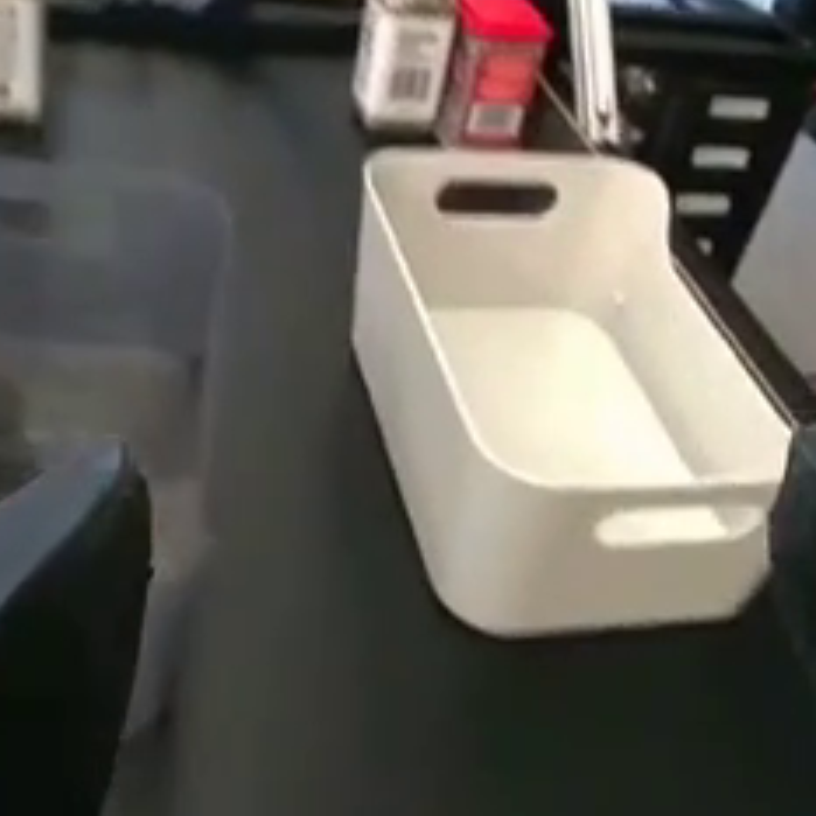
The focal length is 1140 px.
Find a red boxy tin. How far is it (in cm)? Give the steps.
Position in the image: (502, 26)
Edge pixels: (454, 63), (537, 74)
Size in pixels = √((537 - 454)² + (74 - 63)²) = 84 px
True size ≈ 4.8 cm
Depth = focal length · true size / size in pixels = 1140 · 4.8 / 84 = 65.1 cm
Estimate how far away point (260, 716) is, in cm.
34.6
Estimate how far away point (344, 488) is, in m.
0.432
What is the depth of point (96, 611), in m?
0.086
